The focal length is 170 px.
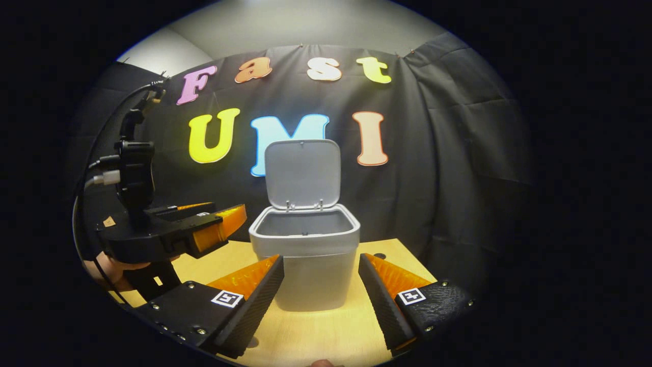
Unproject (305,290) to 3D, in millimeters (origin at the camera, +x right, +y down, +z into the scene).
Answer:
(-36, 233, 262)

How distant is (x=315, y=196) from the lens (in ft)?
1.439

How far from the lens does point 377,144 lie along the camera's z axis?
71.8 centimetres

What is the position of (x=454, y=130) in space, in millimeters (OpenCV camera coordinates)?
(679, -334, 589)

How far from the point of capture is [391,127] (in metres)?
0.722

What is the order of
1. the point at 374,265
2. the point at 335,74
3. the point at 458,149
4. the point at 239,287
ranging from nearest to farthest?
the point at 239,287 < the point at 374,265 < the point at 458,149 < the point at 335,74

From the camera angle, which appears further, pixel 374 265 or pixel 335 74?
pixel 335 74

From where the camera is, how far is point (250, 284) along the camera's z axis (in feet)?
0.279

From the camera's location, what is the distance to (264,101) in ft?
2.140

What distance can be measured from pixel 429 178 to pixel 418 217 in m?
0.250

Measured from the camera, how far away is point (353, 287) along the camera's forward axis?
425 mm

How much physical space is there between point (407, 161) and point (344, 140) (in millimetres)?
343

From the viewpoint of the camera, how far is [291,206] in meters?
0.431

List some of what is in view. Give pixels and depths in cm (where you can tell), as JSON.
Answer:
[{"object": "grey garbage bin", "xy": [304, 265], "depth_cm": 24.5}, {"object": "wooden desktop", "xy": [316, 336]}]

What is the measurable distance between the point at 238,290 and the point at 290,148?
37.1cm

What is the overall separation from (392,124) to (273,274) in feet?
2.807

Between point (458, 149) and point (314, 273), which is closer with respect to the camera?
point (314, 273)

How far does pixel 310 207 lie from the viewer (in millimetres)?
438
